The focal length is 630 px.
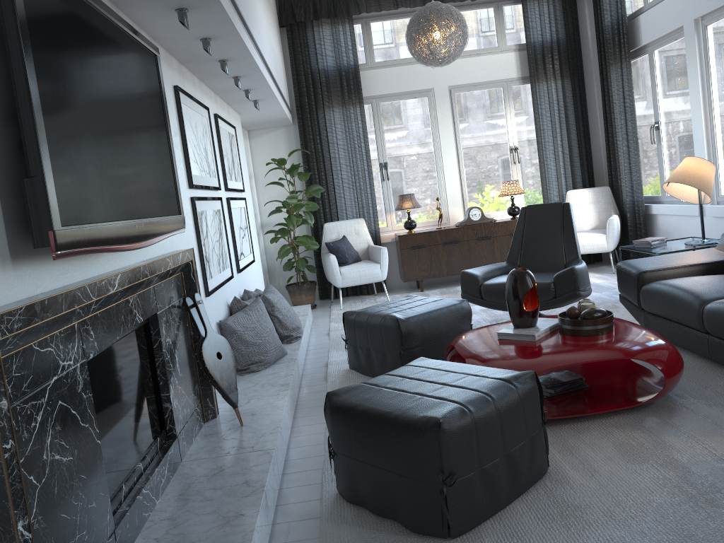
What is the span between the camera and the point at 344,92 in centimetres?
650

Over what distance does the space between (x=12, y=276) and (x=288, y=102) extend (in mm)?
5113

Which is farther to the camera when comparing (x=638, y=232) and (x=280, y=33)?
(x=280, y=33)

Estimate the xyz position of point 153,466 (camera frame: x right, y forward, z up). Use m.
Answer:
(-0.69, 2.08, -0.73)

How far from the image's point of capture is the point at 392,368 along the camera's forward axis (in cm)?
345

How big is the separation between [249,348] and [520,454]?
1.85m

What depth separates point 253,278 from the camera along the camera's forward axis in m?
4.99

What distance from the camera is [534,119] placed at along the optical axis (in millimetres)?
6618

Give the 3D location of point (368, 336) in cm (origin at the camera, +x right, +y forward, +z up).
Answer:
(3, 359, -51)

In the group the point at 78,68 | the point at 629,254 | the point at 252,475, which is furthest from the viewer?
the point at 629,254

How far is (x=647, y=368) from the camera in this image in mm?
2991

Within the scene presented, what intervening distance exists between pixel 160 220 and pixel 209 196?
5.10 ft

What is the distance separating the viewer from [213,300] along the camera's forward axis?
3413 millimetres

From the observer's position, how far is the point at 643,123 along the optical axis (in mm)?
6063

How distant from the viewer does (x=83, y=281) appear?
1726 millimetres

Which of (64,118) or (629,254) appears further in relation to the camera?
(629,254)

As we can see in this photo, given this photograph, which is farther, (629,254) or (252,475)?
(629,254)

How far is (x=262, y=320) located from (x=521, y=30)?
4674 millimetres

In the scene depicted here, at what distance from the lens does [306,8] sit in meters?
6.40

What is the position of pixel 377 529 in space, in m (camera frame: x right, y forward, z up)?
(0.05, 1.98, -0.90)

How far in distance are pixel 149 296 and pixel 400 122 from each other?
16.0 feet

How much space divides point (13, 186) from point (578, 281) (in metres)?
3.26

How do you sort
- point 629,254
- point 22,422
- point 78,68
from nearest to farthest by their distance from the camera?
point 22,422, point 78,68, point 629,254
